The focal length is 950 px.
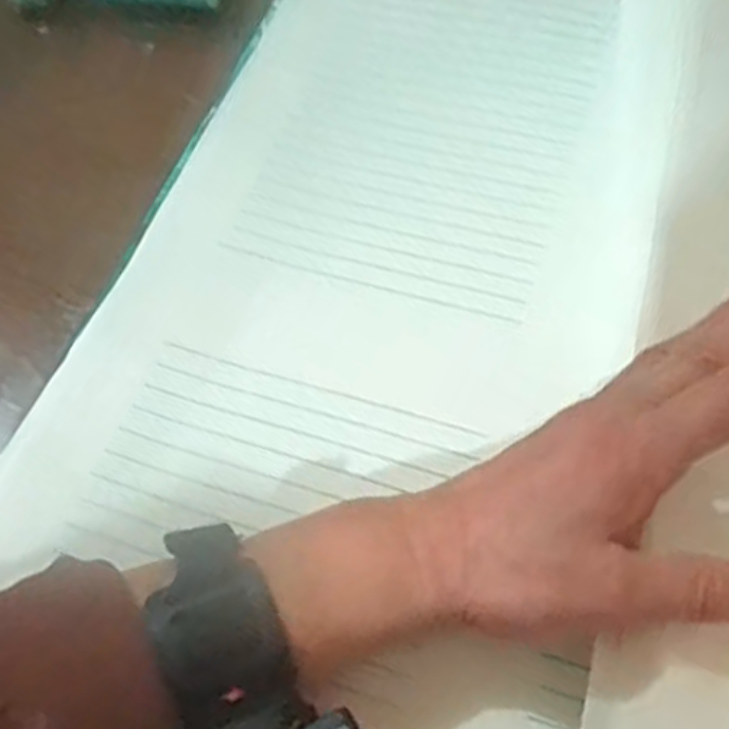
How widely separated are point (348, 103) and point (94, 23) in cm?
23.2

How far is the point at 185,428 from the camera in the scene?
0.375 m

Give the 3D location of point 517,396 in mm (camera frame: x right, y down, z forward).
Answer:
(61, 13, 384)

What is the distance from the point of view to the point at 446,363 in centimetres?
39.5

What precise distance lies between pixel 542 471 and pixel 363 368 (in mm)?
114

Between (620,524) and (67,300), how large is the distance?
0.315 metres

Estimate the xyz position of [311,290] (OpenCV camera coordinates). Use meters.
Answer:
(-0.023, -0.032, 0.411)

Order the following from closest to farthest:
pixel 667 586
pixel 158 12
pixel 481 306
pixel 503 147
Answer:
pixel 667 586, pixel 481 306, pixel 503 147, pixel 158 12

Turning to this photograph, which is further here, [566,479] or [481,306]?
[481,306]

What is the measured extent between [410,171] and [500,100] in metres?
0.068

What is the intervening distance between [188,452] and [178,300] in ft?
0.230

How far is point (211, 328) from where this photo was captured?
0.396 meters

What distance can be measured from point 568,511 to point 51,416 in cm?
21.1

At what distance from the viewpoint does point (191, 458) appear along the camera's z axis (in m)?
0.368

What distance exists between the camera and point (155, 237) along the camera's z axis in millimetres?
427

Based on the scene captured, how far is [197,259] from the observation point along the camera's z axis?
0.411 m

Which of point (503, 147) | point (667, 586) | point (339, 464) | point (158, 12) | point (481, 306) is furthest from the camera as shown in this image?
point (158, 12)

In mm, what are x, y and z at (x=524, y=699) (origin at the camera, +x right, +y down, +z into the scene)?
(52, 110, 316)

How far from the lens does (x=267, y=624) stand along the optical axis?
0.283 m

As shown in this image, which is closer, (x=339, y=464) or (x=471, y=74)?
(x=339, y=464)

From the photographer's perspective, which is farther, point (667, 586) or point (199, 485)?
point (199, 485)

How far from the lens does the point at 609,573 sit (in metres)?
0.291

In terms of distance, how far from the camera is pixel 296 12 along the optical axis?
51.1 centimetres
